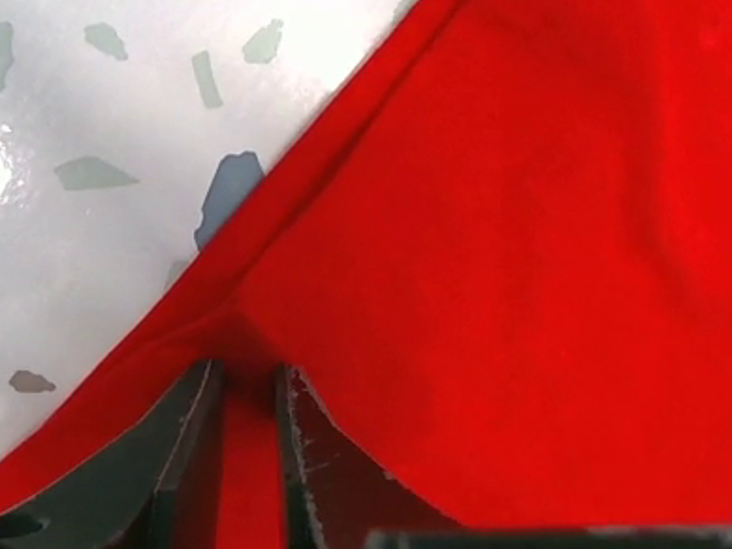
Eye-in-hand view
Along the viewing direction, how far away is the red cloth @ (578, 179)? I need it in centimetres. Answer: 15.7
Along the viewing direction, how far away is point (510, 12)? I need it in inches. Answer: 5.6
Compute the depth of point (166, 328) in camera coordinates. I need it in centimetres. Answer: 14.7
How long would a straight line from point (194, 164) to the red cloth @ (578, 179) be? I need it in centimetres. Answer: 7.9
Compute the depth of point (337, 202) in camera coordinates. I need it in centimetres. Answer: 14.6
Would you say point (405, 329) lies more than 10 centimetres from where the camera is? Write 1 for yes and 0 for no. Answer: 1
